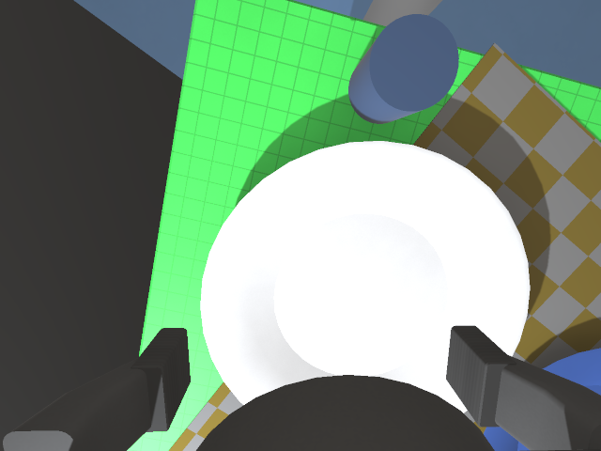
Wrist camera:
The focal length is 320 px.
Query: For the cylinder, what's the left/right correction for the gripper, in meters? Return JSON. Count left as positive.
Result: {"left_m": -0.041}
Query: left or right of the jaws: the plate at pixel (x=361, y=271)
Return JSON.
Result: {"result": "right"}
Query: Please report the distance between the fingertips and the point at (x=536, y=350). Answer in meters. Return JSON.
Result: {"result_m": 0.205}
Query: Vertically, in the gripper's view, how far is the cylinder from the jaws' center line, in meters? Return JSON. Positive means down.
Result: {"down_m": -0.112}
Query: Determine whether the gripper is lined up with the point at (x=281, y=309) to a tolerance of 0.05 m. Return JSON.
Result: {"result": true}
